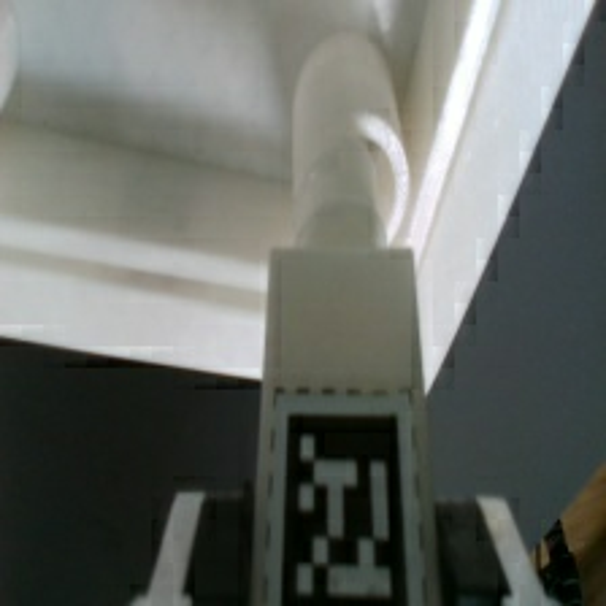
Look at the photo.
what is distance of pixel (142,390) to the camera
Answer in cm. Roughly 19.8 cm
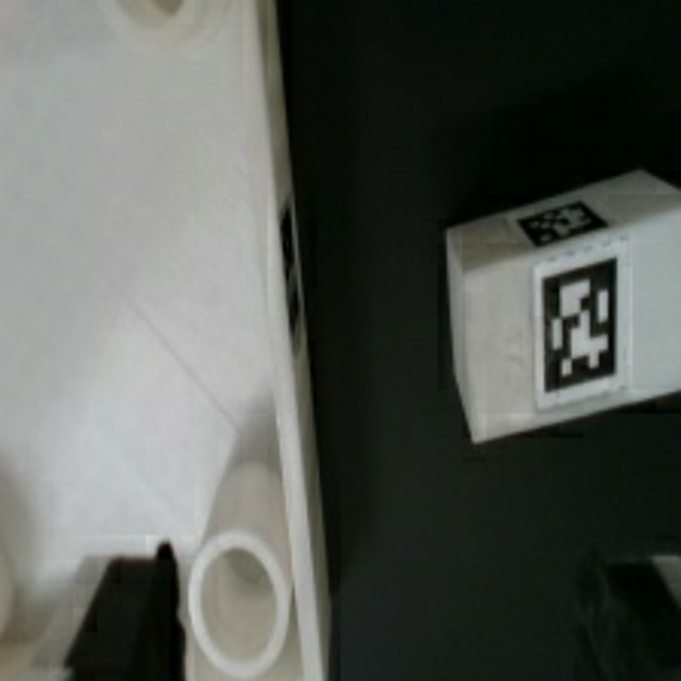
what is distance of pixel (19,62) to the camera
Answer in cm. Roughly 15.0 cm
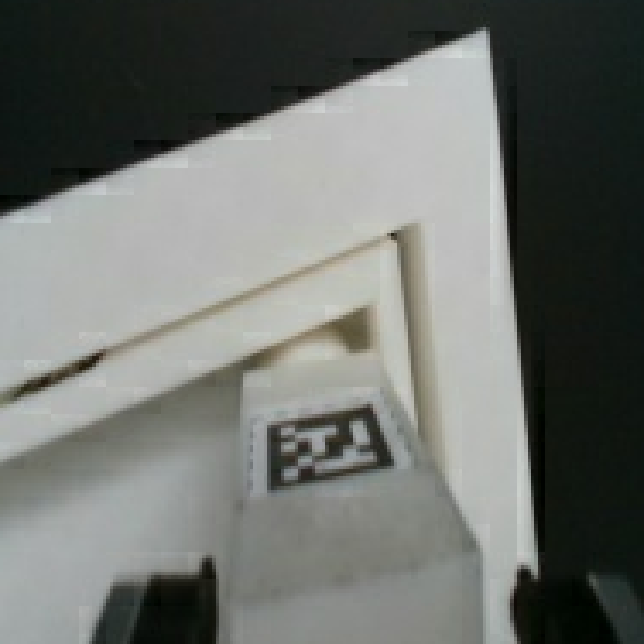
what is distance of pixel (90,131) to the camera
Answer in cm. Roughly 13.8 cm
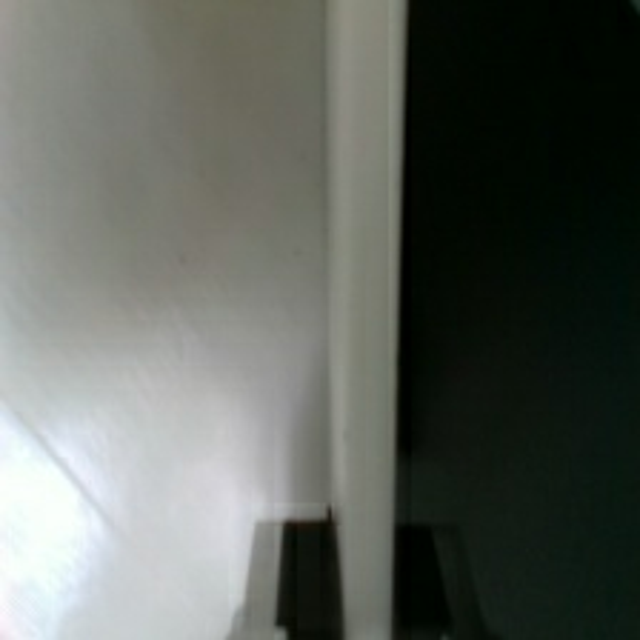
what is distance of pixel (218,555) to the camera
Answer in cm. Roughly 8.0 cm
